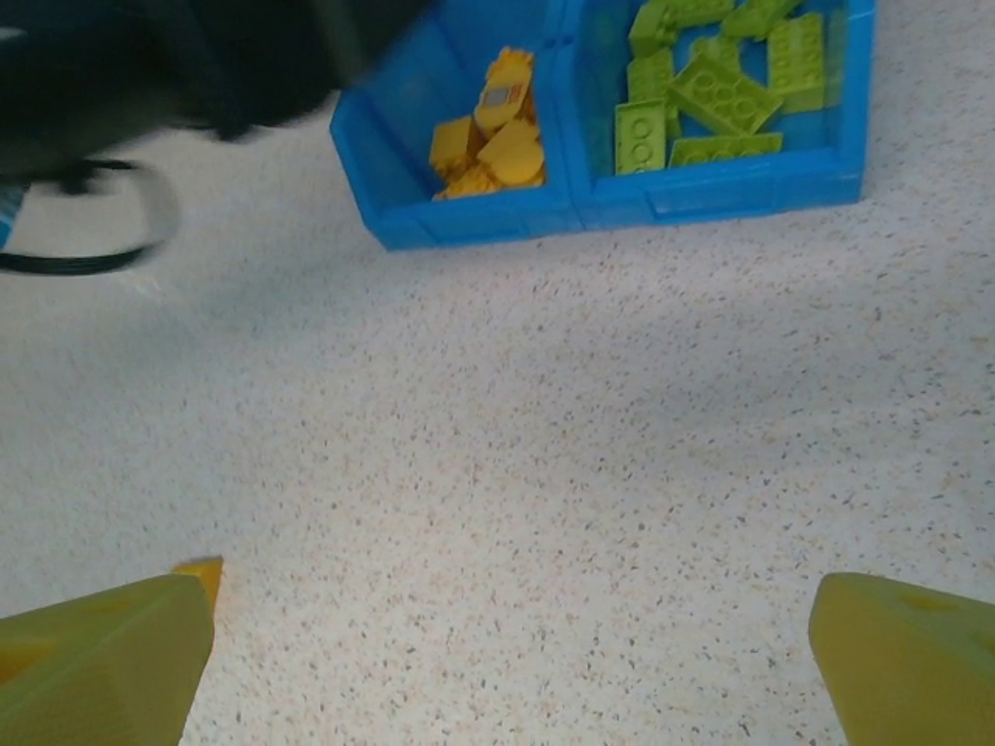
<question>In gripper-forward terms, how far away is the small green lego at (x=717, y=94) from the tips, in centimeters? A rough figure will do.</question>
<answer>About 36 cm.</answer>
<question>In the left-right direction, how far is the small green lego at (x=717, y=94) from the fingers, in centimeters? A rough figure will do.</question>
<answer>Right by 14 cm.</answer>
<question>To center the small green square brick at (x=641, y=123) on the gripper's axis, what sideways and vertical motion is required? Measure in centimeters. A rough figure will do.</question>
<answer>Right by 9 cm / up by 5 cm.</answer>
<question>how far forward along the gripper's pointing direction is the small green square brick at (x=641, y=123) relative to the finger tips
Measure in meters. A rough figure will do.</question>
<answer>About 0.36 m.</answer>
